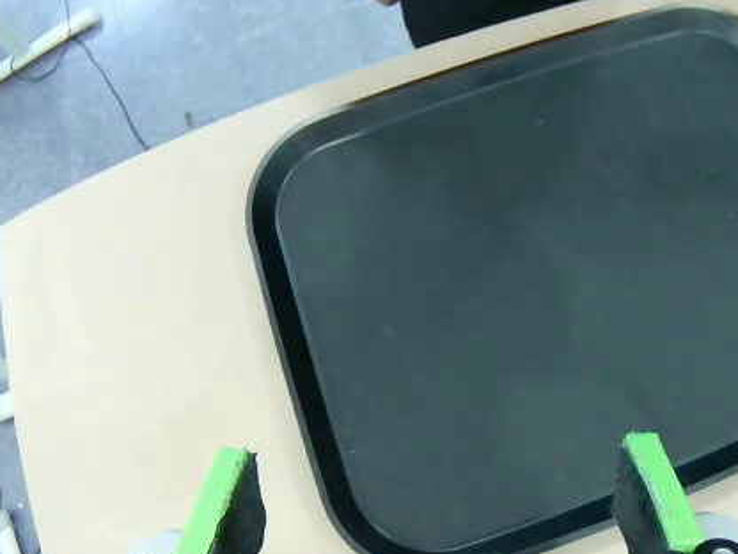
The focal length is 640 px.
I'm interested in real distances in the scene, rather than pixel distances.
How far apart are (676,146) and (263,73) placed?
1.267m

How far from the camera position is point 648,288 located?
31.7cm

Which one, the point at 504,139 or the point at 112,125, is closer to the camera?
the point at 504,139

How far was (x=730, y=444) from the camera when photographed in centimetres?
28.7

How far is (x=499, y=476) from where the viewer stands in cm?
30.6

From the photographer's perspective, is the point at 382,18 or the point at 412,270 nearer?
the point at 412,270

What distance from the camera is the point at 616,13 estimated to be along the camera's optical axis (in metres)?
0.368

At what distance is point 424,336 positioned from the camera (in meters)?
0.332

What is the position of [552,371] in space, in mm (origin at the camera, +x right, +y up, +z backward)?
(93, -49, -315)

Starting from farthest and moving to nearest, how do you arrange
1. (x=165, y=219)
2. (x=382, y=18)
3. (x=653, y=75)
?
(x=382, y=18) > (x=165, y=219) > (x=653, y=75)

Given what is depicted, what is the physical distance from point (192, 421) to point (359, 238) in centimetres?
13.9

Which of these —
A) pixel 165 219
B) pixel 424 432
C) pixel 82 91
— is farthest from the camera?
pixel 82 91

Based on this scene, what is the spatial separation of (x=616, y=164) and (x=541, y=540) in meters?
0.207

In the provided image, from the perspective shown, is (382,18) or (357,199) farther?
(382,18)

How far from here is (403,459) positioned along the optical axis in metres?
0.318

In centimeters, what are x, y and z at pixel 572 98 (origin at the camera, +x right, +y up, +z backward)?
(11.8, 10.5, -35.4)

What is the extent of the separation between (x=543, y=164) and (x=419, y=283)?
9.7 cm

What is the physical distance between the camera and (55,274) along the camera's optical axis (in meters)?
0.393

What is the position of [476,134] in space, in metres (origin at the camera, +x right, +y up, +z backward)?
(0.061, 0.082, -0.358)

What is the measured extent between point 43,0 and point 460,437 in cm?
200.9

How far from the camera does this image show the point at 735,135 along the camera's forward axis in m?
0.329

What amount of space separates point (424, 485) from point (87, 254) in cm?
25.4

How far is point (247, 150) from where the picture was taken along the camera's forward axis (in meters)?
0.387
